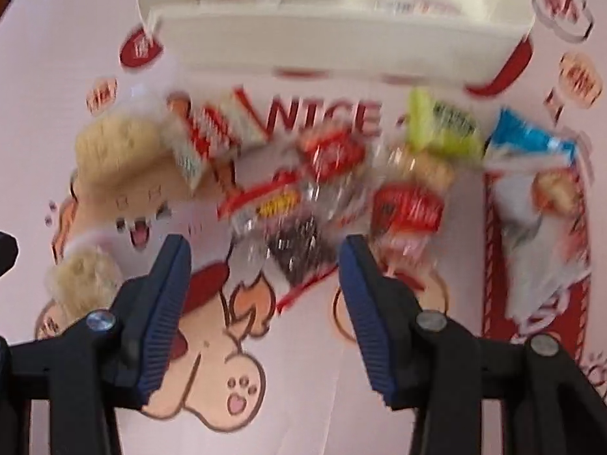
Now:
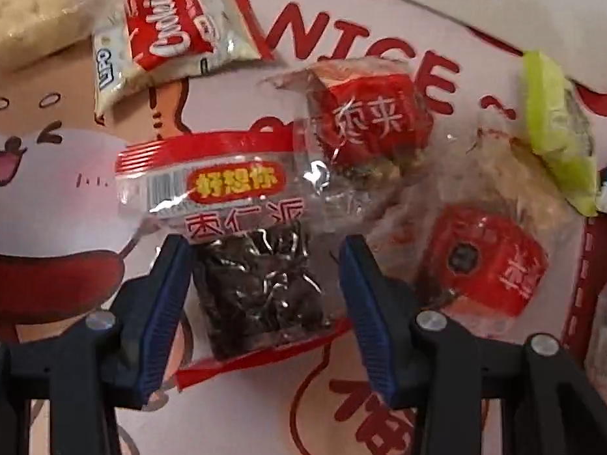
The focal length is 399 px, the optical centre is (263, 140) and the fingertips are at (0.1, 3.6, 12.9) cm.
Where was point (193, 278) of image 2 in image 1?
[266, 255]
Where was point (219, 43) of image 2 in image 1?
[244, 138]
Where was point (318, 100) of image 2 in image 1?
[303, 155]
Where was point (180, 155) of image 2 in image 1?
[243, 201]
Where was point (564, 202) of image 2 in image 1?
[452, 166]
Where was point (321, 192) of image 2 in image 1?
[316, 198]
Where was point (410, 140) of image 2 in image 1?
[351, 164]
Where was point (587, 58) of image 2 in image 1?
[465, 71]
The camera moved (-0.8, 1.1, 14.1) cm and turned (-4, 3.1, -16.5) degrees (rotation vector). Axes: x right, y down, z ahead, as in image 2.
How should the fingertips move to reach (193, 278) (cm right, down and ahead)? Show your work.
In image 1: (266, 255)
Lens distortion: small
Corrected for the turn = (266, 255) rotated by (4, -3.1, 16.5) degrees = (216, 219)
Disparity in y = 219 − 278 = -59 px
Pixels from centre = 219 − 140 = 79 px
Depth = (focal length × move down − pixels from centre × move ahead) ÷ disparity = (399 × 1.1 − 79 × 14.1) ÷ (-59) = (438.9 − 1113.9) ÷ (-59) = -675 ÷ (-59) = 11.4 cm
Right of the camera ≈ -2.1 cm
Down from the camera ≈ 4.1 cm
Offset = (right, down, depth) − fingertips = (-2.1, 4.1, 11.4) − (0.1, 3.6, 12.9) = (-2.2, 0.5, -1.5) cm
Would closing now pinch that exact spot? maybe
